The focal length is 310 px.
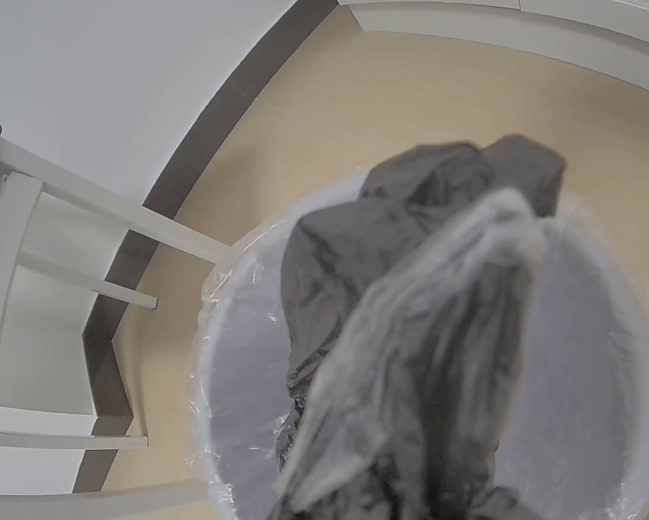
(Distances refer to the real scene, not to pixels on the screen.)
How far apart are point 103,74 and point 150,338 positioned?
23.72 inches

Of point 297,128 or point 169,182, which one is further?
point 169,182

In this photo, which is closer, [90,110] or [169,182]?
[90,110]

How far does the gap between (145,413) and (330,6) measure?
44.88 inches

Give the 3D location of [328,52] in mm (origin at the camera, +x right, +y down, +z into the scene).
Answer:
(2, -495, 672)

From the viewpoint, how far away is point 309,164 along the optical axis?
0.563 m

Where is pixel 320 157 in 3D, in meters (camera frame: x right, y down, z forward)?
(-0.009, -0.185, 0.553)

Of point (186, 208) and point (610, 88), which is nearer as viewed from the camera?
point (610, 88)

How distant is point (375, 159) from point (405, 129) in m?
0.068

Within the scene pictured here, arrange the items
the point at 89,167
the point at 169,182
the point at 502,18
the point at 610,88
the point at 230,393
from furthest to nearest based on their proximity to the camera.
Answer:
the point at 169,182 → the point at 89,167 → the point at 502,18 → the point at 610,88 → the point at 230,393

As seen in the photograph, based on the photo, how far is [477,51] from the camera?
43.9 centimetres

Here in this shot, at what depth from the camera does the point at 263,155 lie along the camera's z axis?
2.158 feet

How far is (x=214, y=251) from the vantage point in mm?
459

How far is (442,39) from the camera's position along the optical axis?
0.491 meters

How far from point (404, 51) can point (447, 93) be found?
17.1 cm

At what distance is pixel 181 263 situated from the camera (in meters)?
0.708

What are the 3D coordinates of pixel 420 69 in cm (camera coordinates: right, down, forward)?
(16.5, -34.3, 49.4)

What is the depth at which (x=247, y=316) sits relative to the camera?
0.191 meters

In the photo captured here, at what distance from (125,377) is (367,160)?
80.0cm

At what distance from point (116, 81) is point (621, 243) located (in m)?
0.910

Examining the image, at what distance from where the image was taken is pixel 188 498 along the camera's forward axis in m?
0.304

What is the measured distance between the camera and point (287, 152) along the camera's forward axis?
61.3 centimetres

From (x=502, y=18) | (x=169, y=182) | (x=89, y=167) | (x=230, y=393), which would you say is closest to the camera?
(x=230, y=393)
